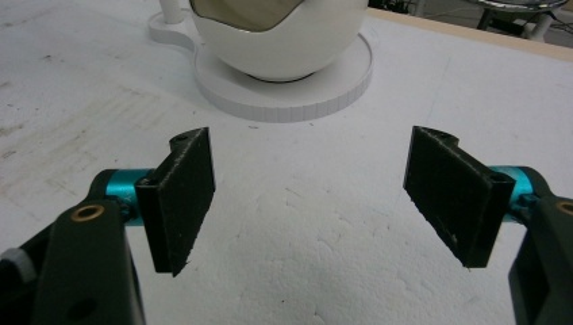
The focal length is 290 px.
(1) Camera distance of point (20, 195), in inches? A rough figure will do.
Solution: roughly 7 inches
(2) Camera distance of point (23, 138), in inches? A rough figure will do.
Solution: roughly 9 inches
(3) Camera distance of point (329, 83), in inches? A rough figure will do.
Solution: roughly 10 inches
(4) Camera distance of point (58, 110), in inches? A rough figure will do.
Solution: roughly 10 inches
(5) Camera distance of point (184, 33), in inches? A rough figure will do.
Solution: roughly 12 inches
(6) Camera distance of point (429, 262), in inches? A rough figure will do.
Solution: roughly 6 inches
